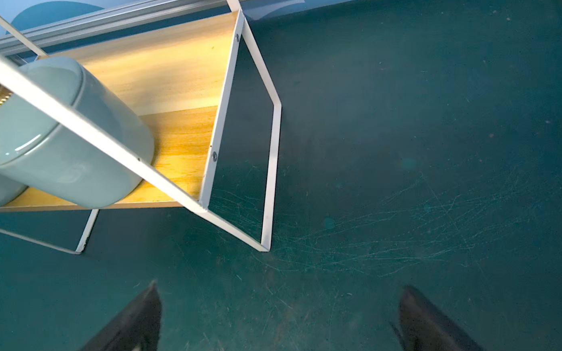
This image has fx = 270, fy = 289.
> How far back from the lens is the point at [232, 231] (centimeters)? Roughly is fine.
25
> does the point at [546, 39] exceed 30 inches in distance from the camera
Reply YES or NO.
NO
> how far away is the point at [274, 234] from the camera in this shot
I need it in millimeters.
339
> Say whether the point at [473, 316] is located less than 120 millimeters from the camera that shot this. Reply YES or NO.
NO
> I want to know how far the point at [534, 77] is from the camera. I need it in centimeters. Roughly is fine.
34
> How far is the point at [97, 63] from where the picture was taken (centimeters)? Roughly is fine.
29
